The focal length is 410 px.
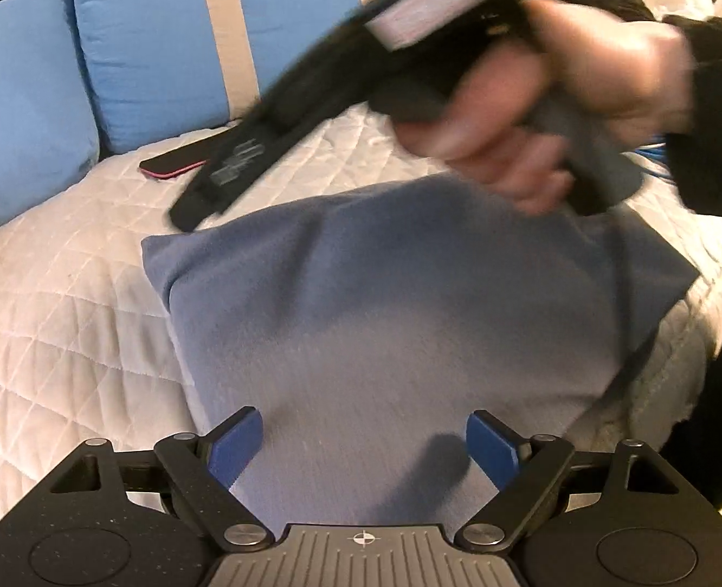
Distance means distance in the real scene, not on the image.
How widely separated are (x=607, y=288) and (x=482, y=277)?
78 millimetres

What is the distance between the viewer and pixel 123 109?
16.17 inches

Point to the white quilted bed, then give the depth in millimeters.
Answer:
(42, 309), 255 millimeters

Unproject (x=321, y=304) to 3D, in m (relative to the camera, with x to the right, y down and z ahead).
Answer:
(-0.019, 0.006, 0.198)

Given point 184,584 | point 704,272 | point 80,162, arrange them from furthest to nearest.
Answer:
1. point 80,162
2. point 704,272
3. point 184,584

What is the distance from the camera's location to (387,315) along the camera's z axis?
0.197 meters

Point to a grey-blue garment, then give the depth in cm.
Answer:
(394, 302), 20.0 cm

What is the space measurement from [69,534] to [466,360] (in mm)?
170

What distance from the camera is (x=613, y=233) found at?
0.707 ft

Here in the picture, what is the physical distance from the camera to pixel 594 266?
0.682ft

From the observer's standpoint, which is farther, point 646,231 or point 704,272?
point 704,272

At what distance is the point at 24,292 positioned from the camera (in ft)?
0.897

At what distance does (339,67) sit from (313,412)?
13.3 cm

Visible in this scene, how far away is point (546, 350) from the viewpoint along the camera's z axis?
0.184m

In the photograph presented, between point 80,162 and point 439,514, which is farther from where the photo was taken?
point 80,162

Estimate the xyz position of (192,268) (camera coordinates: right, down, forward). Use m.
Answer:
(-0.094, -0.015, 0.212)

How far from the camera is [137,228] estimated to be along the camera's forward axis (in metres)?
0.327

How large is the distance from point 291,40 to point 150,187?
0.277 meters

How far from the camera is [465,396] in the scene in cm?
17.3
